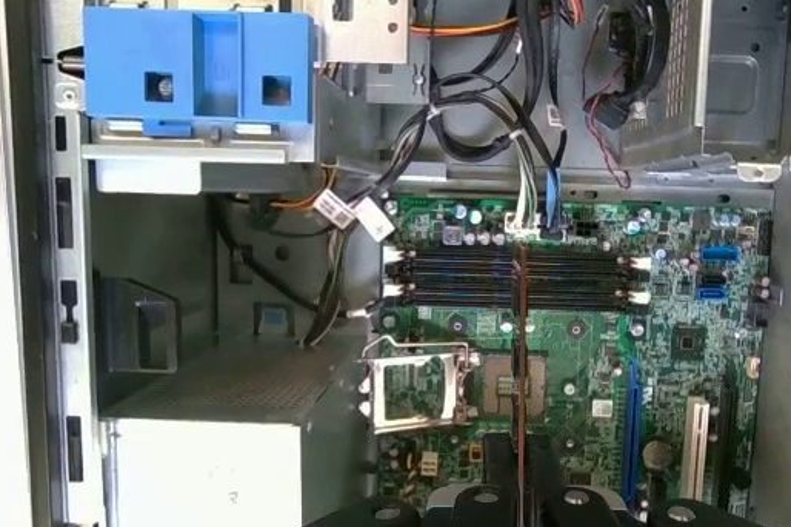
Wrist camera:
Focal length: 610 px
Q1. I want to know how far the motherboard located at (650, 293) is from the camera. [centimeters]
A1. 38.2 centimeters.

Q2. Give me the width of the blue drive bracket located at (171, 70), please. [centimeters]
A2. 4.0 centimeters.

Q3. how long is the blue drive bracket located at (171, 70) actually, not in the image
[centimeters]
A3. 8.3 centimeters.

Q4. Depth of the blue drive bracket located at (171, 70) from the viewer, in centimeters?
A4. 21.8 centimeters.

